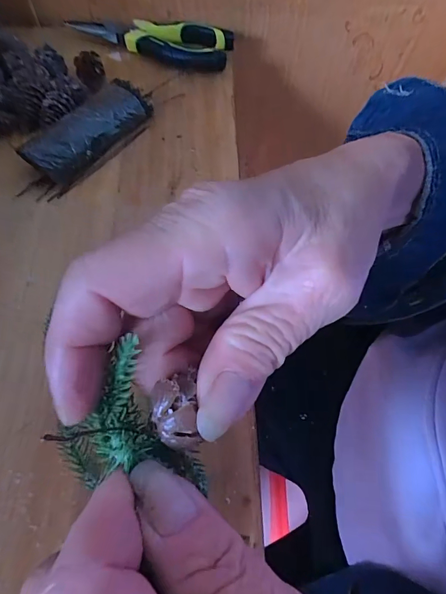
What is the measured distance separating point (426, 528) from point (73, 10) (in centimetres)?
52.4

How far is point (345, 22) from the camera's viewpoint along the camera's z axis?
37.7cm

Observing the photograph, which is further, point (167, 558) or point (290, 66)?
point (290, 66)

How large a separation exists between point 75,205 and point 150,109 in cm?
10.8

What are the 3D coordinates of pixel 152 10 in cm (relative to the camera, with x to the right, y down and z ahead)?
(-7.1, -28.9, 37.3)

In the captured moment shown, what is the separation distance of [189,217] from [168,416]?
57 mm

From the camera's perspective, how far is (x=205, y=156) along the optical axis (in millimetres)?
296

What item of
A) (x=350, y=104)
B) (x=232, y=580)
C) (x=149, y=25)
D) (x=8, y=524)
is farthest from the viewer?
(x=350, y=104)

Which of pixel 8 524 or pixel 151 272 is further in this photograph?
pixel 8 524

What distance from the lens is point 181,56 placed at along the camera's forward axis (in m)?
0.34

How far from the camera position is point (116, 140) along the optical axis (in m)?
0.29

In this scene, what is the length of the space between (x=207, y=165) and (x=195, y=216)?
0.20 m

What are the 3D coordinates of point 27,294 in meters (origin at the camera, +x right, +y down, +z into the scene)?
(-0.118, -0.002, 0.224)

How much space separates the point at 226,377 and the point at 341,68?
431 millimetres

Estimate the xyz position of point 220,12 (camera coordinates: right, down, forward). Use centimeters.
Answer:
(-0.2, -28.4, 37.1)

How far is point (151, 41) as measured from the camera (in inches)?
13.61

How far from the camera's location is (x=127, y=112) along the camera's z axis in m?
0.29

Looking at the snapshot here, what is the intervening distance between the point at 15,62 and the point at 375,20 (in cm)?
34.5

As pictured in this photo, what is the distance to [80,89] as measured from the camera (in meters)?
0.30

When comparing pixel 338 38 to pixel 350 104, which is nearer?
pixel 338 38

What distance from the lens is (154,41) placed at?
1.132 feet

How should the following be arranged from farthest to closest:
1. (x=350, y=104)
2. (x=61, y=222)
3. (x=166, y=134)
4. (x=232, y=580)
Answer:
(x=350, y=104) → (x=166, y=134) → (x=61, y=222) → (x=232, y=580)

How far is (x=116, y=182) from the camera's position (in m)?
0.28
